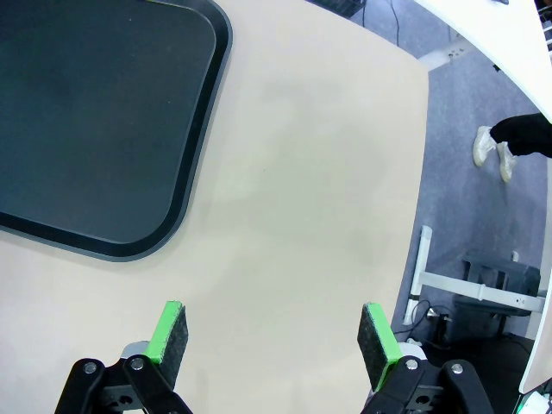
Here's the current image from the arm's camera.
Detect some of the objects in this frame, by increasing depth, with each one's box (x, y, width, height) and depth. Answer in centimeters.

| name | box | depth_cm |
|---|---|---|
| black plastic tray | [0, 0, 232, 261] | 24.0 |
| white shoe | [473, 126, 24, 40] | 142.7 |
| black chair | [455, 250, 86, 85] | 146.9 |
| white shoe | [497, 142, 20, 41] | 149.4 |

